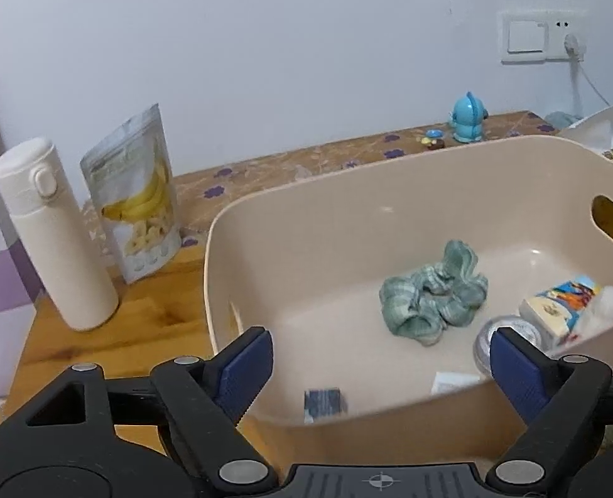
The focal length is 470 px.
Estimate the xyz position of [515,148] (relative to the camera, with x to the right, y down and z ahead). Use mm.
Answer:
(173, -84, 359)

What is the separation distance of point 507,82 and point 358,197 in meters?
0.490

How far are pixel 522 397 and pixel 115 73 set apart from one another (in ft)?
2.096

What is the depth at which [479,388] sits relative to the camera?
7.11 inches

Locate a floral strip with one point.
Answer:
(321,158)

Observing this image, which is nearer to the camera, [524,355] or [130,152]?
[524,355]

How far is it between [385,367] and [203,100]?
0.461 meters

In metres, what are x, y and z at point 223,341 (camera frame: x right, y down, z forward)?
(-0.044, 0.047, 0.237)

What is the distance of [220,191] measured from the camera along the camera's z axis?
0.621 meters

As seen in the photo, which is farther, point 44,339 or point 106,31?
point 106,31

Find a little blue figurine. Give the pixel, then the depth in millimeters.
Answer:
(469, 117), 606 millimeters

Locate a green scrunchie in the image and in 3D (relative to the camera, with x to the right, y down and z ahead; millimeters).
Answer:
[431,296], at (97, 37, 355)

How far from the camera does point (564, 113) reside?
721mm

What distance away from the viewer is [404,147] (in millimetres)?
644

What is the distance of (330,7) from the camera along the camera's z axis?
0.583m

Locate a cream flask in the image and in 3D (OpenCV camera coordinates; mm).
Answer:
(51, 233), at (-224, -11, 366)

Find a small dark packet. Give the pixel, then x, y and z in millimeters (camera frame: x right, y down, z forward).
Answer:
(325, 403), at (10, 102, 298)

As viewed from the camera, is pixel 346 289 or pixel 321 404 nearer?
pixel 321 404

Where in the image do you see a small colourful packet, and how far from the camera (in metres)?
(561, 306), 0.319 metres

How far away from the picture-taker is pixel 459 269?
1.130 ft

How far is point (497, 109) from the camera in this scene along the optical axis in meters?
0.707

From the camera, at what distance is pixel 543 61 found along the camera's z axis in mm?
670

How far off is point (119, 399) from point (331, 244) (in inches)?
11.39
